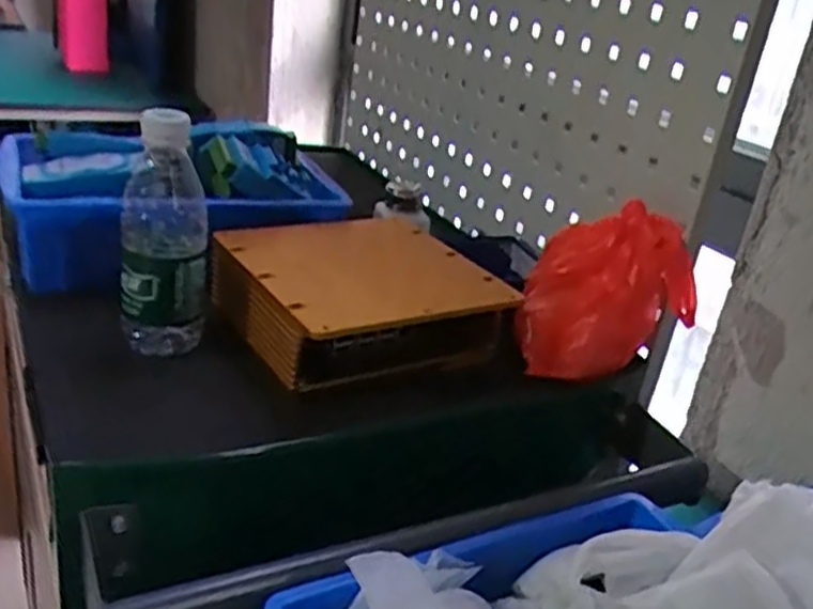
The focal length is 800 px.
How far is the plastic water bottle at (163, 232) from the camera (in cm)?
57.3
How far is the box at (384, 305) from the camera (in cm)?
63.2
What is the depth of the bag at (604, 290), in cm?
61.7
